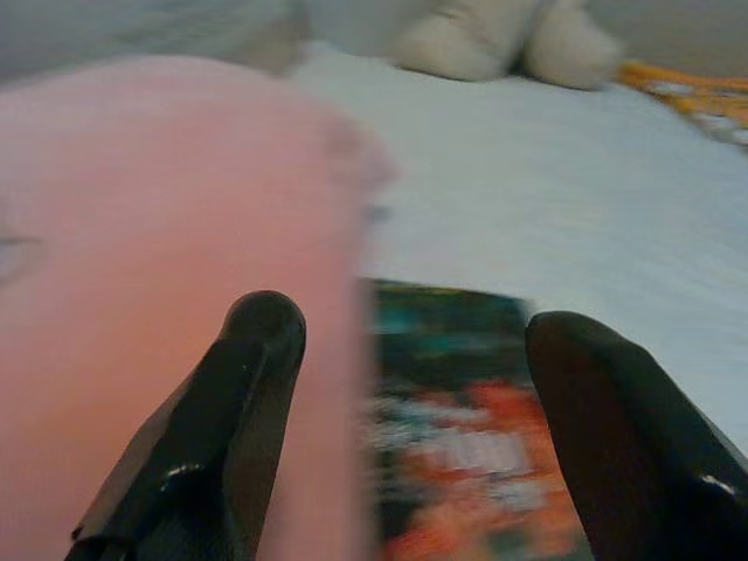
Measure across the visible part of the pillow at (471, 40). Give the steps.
Real span ≈ 25.6 cm
Opposite edges: (399, 40), (524, 40)
Span in pixels = 524 - 399 = 125 px
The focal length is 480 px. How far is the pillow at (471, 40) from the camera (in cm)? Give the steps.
Depth = focal length * real span / span in pixels = 480 * 25.6 / 125 = 98.3 cm
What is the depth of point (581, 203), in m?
0.538
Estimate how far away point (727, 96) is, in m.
1.036
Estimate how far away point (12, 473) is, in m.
0.114
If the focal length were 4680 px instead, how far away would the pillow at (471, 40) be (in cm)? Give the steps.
Depth = focal length * real span / span in pixels = 4680 * 25.6 / 125 = 958.5 cm
